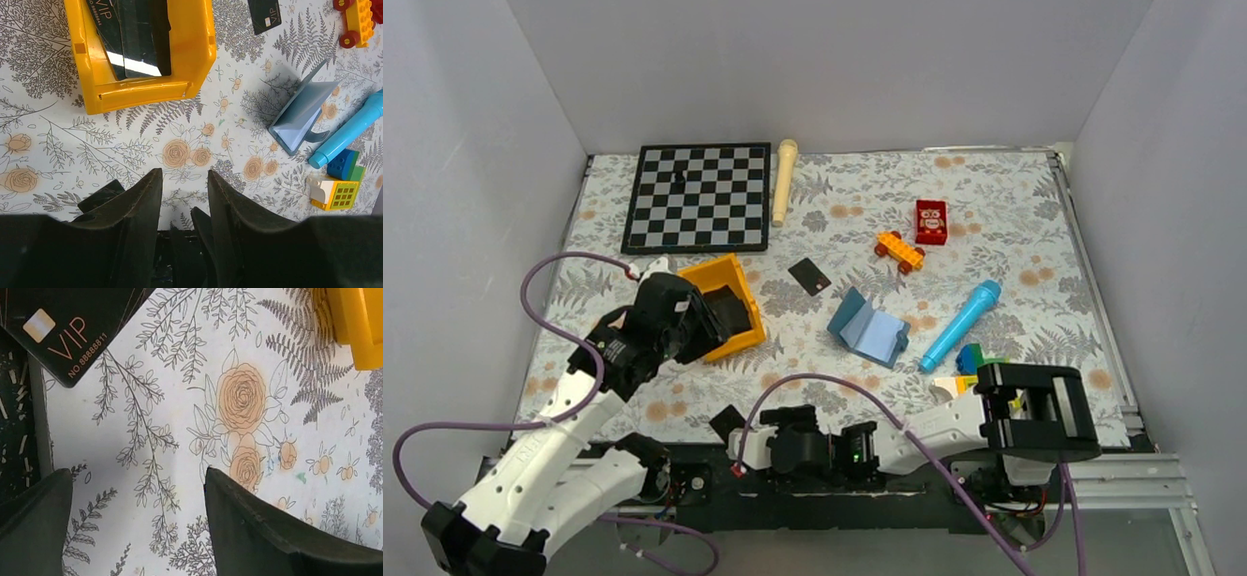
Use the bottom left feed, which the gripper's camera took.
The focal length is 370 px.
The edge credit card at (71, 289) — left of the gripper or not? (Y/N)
Y

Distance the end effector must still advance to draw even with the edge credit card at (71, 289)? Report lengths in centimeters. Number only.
5.6

